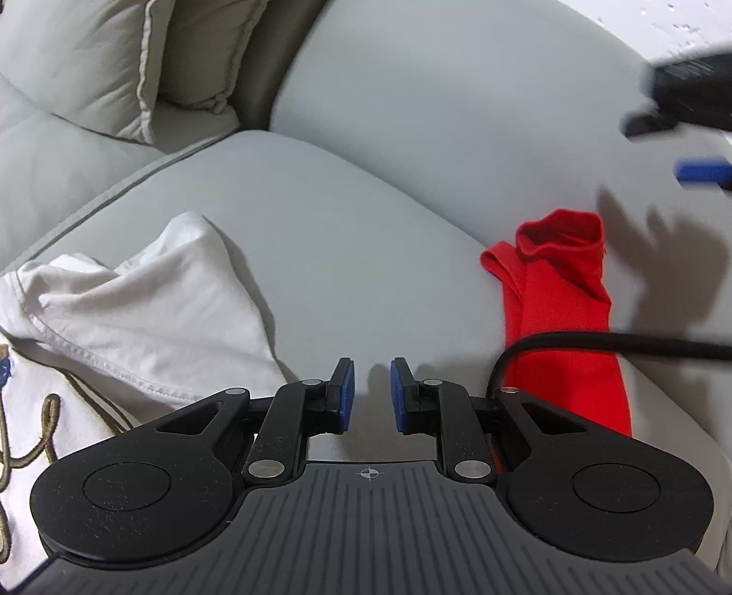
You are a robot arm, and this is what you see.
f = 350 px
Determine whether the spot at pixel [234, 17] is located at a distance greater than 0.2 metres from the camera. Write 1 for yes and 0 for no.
1
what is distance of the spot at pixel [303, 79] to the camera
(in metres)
approximately 0.344 metres
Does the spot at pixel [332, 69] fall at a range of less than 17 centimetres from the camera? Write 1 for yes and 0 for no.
0
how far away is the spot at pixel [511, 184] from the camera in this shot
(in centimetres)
approximately 30.0 centimetres
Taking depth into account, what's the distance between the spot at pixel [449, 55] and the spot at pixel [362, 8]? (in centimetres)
approximately 11.7 centimetres
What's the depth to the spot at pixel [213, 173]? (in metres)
approximately 0.281 metres
